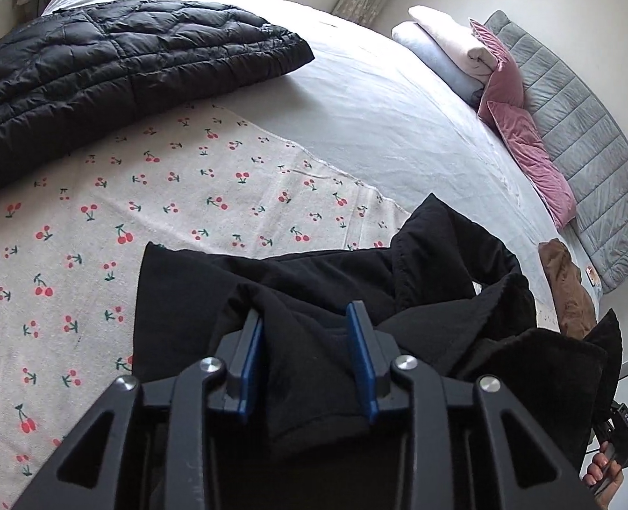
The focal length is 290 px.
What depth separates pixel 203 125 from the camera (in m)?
0.271

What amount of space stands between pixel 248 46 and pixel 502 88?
1367 mm

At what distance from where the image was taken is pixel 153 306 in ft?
0.456

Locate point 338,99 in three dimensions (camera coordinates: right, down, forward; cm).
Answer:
(4.5, -27.3, 45.3)

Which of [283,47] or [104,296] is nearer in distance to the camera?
[104,296]

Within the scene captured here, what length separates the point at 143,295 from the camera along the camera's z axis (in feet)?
0.466

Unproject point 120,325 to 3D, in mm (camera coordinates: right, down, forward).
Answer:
(-119, 46, 146)

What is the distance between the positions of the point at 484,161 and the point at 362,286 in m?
0.749

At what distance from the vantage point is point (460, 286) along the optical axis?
0.253 metres

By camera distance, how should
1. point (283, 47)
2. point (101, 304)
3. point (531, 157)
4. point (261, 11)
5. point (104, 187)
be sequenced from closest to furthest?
point (101, 304)
point (104, 187)
point (283, 47)
point (261, 11)
point (531, 157)

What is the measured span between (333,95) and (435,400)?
1.647 feet

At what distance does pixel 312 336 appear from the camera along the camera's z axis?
0.401 ft

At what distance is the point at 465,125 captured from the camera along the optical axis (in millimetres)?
851

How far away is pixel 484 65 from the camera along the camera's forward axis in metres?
0.971

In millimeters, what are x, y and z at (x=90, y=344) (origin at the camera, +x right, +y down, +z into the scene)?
(-133, 56, 128)

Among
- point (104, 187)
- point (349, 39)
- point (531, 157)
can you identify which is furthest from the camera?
point (531, 157)

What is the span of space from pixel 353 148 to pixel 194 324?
0.326 m

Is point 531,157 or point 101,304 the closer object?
point 101,304

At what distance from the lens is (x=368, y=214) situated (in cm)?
32.0

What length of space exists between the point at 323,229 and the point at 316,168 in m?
0.085

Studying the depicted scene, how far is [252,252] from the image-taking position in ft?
0.742

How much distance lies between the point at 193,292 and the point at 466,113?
1.269 metres
